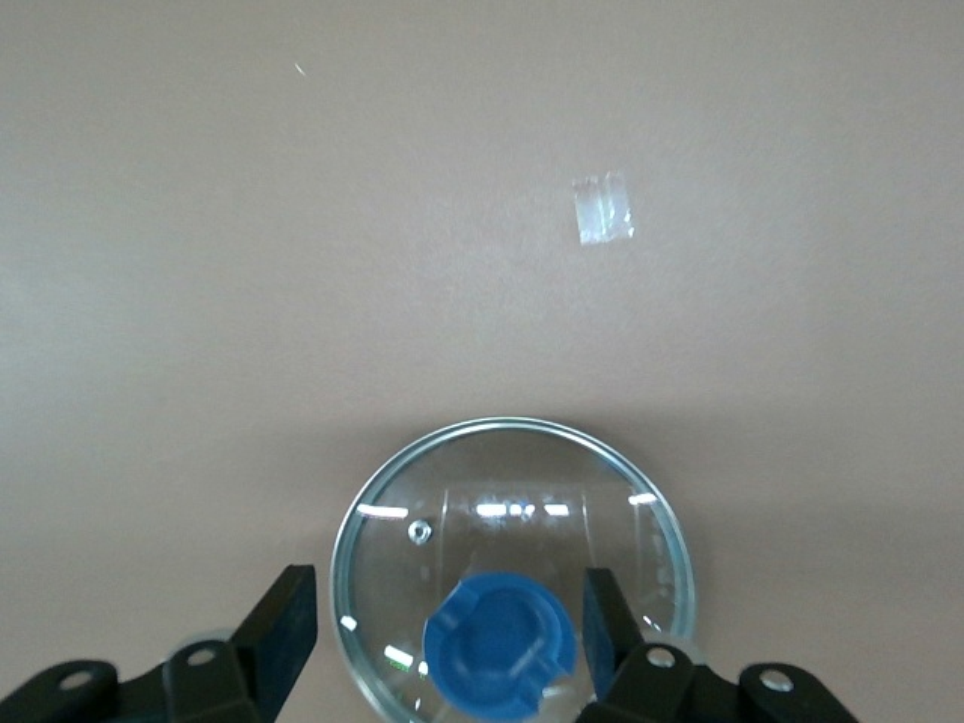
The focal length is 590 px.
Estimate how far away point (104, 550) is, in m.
0.30
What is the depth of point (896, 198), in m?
0.25
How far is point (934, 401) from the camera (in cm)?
25.7
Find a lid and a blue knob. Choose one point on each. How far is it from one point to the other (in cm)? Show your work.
Lid: pixel (467, 546), depth: about 27.9 cm
Blue knob: pixel (500, 639), depth: about 23.2 cm
Gap across the image: about 2.7 cm
Depth gap = 27.9 - 23.2 = 4.7 cm
Distance = sqrt(gap across the image^2 + depth gap^2) = sqrt(2.7^2 + 4.7^2) = 5.4 cm
